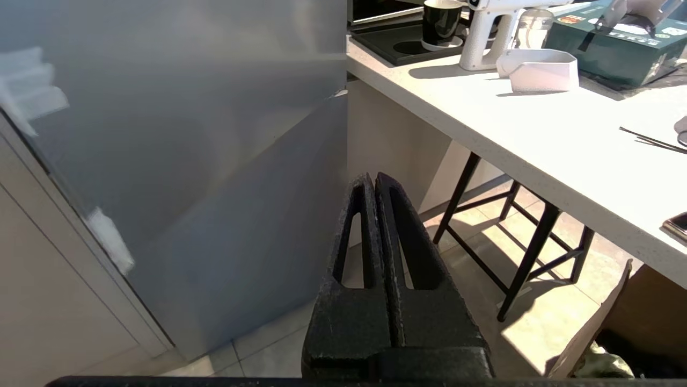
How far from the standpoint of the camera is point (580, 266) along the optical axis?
133.5 centimetres

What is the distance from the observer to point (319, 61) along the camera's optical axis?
768 mm

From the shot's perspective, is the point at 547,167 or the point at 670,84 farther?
the point at 670,84

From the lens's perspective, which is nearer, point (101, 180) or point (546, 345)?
point (101, 180)

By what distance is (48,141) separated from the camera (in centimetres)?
59.1

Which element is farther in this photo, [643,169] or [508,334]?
[508,334]

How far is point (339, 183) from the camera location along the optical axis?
3.380 feet

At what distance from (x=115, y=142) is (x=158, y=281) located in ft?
1.317

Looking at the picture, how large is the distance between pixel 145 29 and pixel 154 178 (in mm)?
293

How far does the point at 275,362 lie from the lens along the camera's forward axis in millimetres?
1174

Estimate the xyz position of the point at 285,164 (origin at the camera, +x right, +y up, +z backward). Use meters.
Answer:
(-0.148, 0.072, -0.885)

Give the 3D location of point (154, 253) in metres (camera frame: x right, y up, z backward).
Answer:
(-0.450, -0.143, -0.828)

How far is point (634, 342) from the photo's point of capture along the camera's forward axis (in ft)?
3.506

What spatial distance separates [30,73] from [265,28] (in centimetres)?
37.7

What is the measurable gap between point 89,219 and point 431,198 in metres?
1.218

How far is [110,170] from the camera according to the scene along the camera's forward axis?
2.195ft

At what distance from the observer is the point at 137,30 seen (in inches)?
22.18
